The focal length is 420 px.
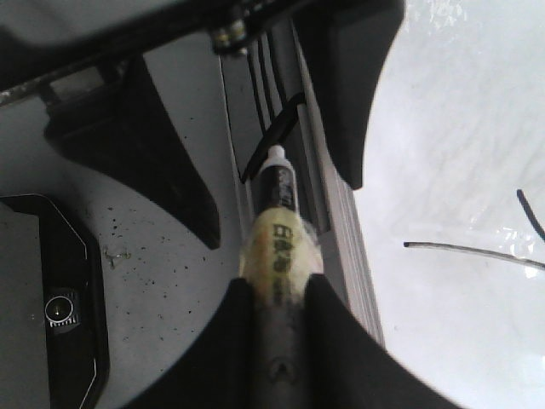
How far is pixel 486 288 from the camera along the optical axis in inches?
9.12

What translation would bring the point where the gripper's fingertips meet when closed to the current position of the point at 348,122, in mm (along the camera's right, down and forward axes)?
(22, -54, 11)

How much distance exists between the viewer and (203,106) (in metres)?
1.182

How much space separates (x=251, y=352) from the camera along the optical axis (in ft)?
0.306

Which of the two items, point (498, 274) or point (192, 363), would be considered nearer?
point (192, 363)

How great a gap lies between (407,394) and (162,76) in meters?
1.215

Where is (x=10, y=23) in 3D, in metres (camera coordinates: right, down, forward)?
(-0.055, -0.036, 0.087)

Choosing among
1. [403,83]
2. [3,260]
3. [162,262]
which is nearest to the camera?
[403,83]

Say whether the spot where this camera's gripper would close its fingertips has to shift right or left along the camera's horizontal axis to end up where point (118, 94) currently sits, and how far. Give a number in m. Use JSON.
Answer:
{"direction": "left", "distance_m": 0.038}

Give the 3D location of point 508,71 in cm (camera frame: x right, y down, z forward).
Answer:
(13.2, -7.0, 23.8)

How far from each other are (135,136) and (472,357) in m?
0.216

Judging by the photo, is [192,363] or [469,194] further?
[469,194]

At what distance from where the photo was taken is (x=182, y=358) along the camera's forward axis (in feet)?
0.250

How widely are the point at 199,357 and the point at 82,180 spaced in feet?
3.491

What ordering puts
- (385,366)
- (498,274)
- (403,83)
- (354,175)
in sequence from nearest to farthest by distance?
(385,366) → (354,175) → (498,274) → (403,83)

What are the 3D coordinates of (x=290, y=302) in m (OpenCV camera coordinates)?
(0.004, 0.026, 0.103)

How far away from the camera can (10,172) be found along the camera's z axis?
991mm

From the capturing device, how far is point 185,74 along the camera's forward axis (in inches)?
46.95

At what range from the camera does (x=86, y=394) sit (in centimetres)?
81.8

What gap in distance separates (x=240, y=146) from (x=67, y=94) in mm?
542

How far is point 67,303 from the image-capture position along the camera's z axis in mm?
780

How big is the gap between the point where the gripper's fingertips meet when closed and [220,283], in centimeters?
96.3

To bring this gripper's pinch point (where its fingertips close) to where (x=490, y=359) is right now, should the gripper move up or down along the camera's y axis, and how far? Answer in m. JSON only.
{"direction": "down", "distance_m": 0.056}

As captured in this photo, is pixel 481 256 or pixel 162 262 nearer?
pixel 481 256

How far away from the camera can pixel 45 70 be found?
0.329 ft

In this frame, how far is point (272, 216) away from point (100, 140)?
0.055 m

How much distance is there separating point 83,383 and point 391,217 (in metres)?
0.789
